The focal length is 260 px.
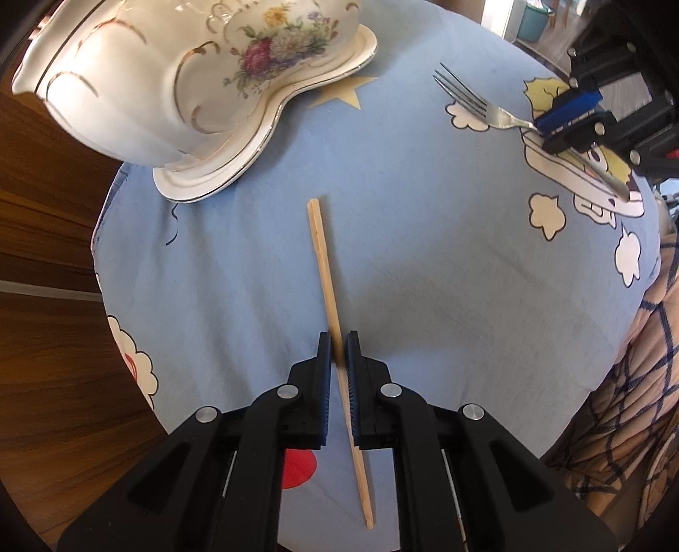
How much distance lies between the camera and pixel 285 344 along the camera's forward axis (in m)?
0.13

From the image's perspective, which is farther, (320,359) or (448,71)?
(448,71)

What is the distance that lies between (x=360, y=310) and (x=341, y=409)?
0.05 meters

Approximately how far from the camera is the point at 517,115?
0.12 m

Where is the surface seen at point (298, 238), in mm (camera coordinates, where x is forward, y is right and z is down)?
(135, -20, -21)

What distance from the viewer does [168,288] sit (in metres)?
0.14

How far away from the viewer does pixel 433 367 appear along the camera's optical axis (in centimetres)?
11.7

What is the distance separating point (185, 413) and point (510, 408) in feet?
0.65

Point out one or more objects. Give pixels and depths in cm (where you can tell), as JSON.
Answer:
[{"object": "wooden chopstick", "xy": [323, 263], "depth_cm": 12.9}, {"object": "blue cartoon tablecloth", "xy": [425, 255], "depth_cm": 12.4}, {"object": "holder", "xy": [191, 72]}]

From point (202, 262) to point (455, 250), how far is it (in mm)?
140

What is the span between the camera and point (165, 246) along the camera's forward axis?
5.74 inches

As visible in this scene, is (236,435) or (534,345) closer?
(236,435)

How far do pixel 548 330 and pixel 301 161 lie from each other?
171 mm

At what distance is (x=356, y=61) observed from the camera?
0.12 meters

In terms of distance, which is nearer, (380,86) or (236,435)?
(236,435)

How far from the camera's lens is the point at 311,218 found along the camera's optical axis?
0.435ft

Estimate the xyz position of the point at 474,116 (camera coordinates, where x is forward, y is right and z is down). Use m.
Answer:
(0.127, 0.089, -0.104)

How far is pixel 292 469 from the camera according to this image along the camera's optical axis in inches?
4.75
